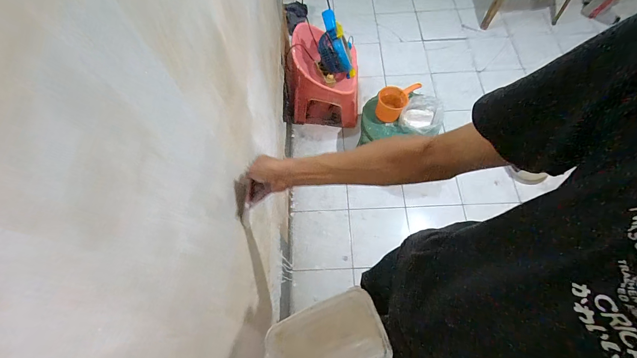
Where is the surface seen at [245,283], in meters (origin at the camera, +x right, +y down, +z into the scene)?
(-0.160, 0.227, 0.610)

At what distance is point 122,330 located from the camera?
23.3 cm

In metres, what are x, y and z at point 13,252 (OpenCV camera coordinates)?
(-0.172, 0.041, 0.158)

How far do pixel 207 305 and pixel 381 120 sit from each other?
3.740 ft

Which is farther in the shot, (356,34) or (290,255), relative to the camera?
(356,34)

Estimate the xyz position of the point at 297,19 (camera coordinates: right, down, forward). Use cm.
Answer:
(-13.8, -103.6, 182.2)

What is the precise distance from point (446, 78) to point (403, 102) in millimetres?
636

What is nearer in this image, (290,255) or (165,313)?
(165,313)

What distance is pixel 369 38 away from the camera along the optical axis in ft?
5.974

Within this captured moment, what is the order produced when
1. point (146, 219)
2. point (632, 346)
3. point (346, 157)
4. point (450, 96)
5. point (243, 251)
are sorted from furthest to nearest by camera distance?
1. point (450, 96)
2. point (243, 251)
3. point (346, 157)
4. point (146, 219)
5. point (632, 346)

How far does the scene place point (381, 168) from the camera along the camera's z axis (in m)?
0.456

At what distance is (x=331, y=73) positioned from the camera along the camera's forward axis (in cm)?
138.1

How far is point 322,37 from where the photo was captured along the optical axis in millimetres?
1296

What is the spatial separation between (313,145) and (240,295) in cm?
110.1

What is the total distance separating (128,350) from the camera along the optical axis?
239 mm

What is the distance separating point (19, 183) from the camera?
0.539 ft

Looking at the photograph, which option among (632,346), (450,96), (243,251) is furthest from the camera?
(450,96)

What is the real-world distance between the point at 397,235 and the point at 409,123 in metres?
0.554

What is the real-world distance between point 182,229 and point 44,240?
0.554 feet

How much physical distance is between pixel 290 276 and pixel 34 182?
3.884ft

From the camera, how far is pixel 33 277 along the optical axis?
16.7 centimetres

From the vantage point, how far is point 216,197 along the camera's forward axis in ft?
1.487

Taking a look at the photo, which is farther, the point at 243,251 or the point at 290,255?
the point at 290,255
